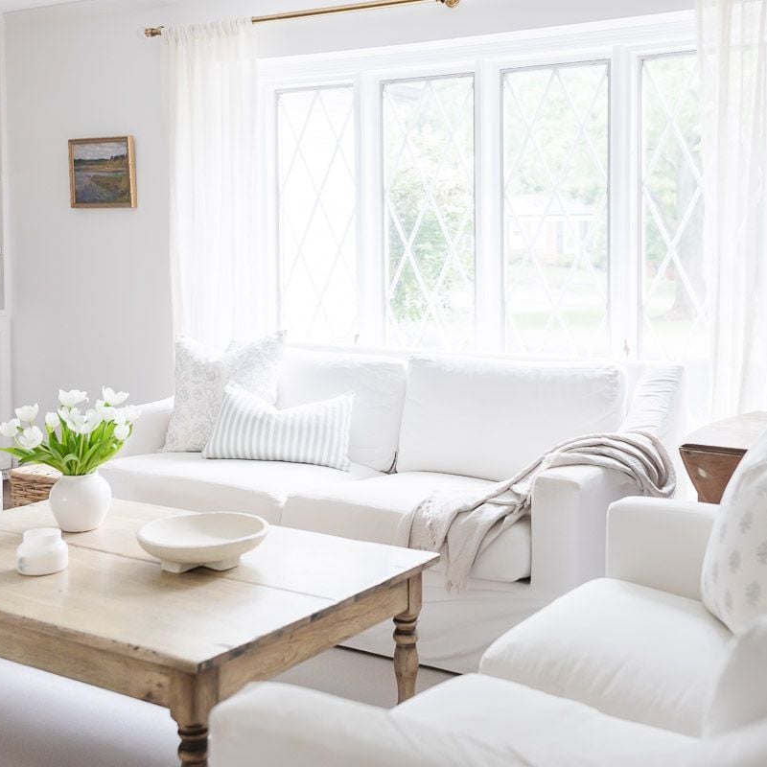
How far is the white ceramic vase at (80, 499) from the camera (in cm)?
307.4
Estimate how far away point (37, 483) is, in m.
4.457
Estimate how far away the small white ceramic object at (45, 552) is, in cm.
273.8
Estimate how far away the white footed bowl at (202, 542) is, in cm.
273.8
